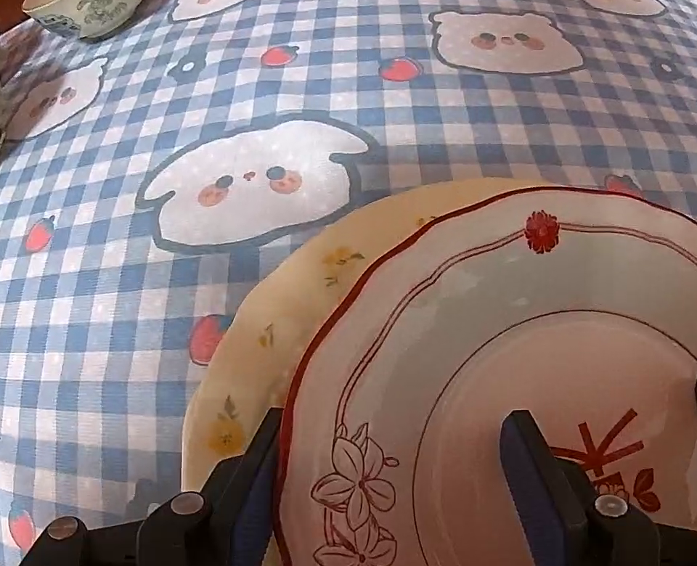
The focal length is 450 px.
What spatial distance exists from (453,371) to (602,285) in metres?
0.06

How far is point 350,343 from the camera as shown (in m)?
0.11

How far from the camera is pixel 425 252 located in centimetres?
12.4

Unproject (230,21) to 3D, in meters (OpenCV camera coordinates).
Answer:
(-0.093, -0.196, 0.287)

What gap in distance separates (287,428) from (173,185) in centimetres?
16.6

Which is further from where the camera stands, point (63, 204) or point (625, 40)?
point (625, 40)

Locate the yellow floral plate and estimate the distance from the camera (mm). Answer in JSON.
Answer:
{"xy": [278, 318], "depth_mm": 136}

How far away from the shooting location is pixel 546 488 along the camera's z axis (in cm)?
7.8

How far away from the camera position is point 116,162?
9.24 inches

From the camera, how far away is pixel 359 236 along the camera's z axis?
0.14m

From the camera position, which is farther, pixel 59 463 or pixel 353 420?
pixel 59 463

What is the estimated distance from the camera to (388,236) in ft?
0.47

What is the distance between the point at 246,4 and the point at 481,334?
12.31 inches

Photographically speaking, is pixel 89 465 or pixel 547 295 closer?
pixel 547 295

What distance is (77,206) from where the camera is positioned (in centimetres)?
22.4

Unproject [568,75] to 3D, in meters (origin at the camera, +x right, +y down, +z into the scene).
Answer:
(0.134, -0.133, 0.234)

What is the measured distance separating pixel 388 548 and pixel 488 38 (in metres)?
0.29

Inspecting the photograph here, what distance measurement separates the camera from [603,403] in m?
0.12
